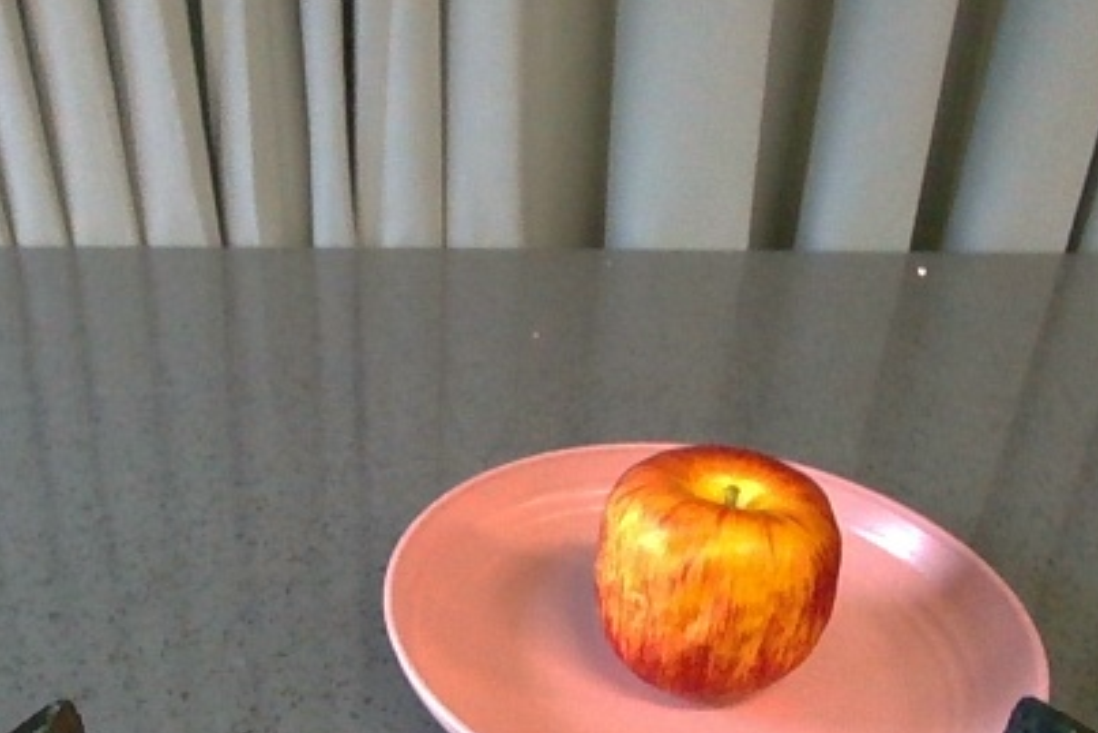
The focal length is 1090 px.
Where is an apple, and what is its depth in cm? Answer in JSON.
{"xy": [715, 573], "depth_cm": 28.9}
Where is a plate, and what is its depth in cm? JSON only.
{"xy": [510, 663], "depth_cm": 34.0}
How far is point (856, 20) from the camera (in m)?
0.66
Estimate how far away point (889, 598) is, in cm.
36.2
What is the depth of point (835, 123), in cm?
69.5
